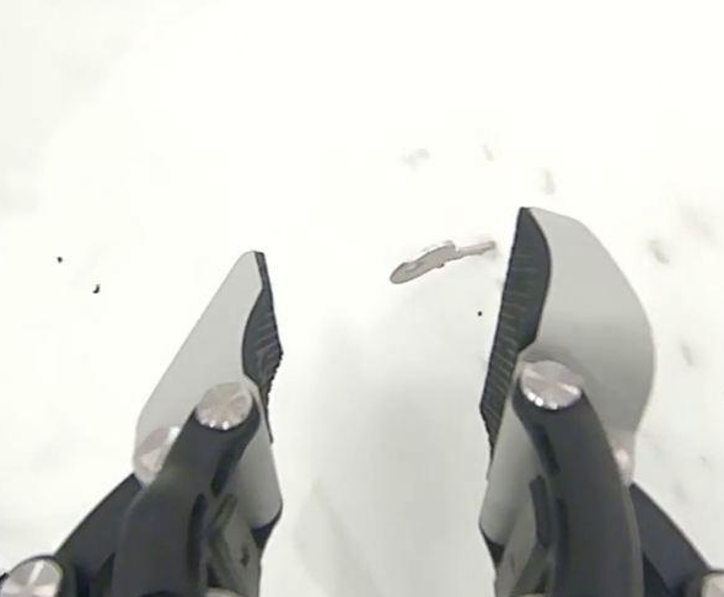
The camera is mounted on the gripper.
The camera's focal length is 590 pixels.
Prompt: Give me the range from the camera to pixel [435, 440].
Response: Estimated at 16.9 centimeters.

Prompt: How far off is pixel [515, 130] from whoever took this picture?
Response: It's about 17.0 centimeters away.

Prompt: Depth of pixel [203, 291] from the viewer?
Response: Pixel [203, 291] sits about 19.9 centimeters away.

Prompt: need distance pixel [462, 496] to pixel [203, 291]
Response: Straight line: 10.5 centimeters.

